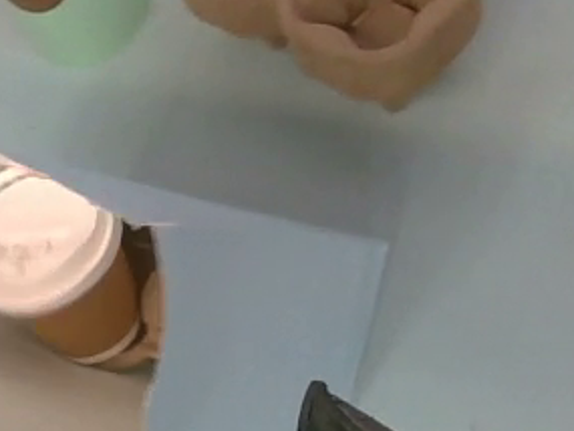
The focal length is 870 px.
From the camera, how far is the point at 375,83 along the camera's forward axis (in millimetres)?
567

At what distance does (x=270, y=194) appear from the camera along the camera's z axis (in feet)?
1.992

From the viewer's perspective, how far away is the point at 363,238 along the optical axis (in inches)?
22.37

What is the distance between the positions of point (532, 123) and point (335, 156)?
120mm

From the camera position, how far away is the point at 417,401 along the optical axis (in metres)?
0.512

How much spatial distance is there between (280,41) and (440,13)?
0.424 ft

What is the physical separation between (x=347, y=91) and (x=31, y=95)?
0.277 m

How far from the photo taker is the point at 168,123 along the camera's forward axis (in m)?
0.660

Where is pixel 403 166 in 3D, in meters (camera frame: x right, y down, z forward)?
(0.070, -0.030, 0.595)

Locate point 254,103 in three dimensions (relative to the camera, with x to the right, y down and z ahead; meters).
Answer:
(-0.027, -0.080, 0.650)

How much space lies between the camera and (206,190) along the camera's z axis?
2.038 ft

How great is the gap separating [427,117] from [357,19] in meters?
0.080

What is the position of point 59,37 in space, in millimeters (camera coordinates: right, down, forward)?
(-180, -141, 682)

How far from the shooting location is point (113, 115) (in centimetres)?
67.7

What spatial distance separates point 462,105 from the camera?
2.002ft

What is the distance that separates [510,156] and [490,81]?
0.197ft

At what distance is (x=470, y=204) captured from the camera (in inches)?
22.47
